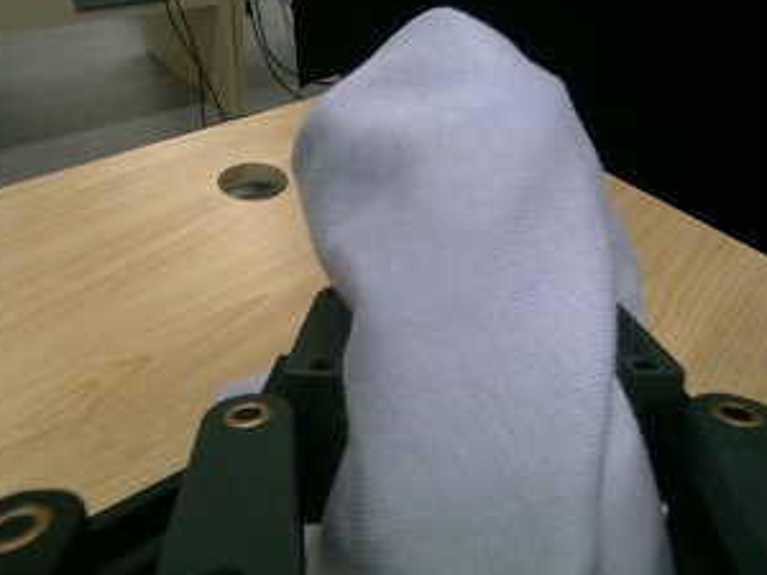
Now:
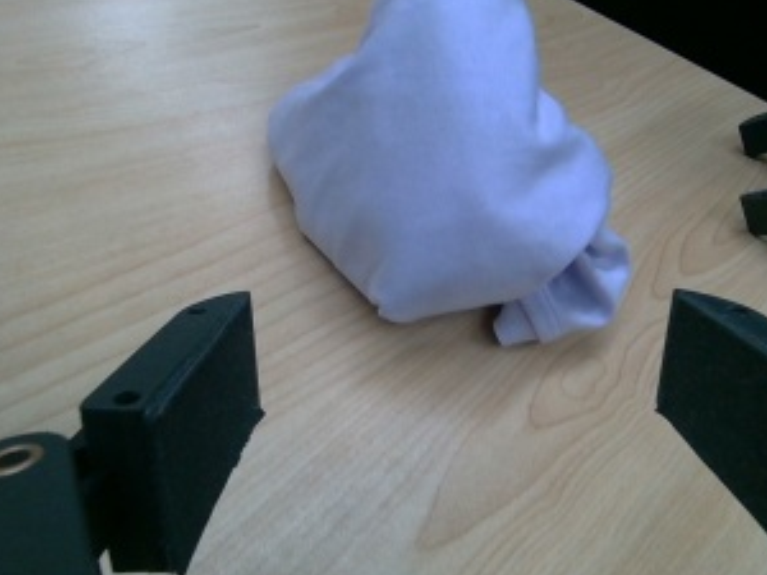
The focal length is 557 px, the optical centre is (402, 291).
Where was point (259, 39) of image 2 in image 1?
[268, 319]
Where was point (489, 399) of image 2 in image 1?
out of view
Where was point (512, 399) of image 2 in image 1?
out of view
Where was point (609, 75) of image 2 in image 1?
[641, 279]
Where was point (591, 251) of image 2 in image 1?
out of view
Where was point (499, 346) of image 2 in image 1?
out of view
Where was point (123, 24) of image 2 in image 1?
[126, 331]
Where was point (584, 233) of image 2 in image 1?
out of view
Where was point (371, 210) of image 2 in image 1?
out of view
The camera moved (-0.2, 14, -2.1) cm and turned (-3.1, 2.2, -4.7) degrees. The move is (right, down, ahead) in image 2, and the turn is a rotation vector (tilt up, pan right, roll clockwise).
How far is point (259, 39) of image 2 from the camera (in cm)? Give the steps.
Same point in image 1: (268, 319)
Lens distortion: small
With the camera's turn undone = (268, 319) rotated by (3.1, -2.2, 4.7) degrees = (245, 277)
Parallax in y = 277 − 39 = 238 px
Pixels from centre = 277 − 291 = -14 px
Depth = (focal length × move down − pixels from centre × move ahead) ÷ parallax = (557 × 14 − (-14) × (-2.1)) ÷ 238 = (7798 − 29.4) ÷ 238 = 7768.6 ÷ 238 = 32.6 cm
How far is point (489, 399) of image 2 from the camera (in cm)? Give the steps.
Same point in image 1: out of view, so can't triangulate
Estimated depth ≈ 18.5 cm
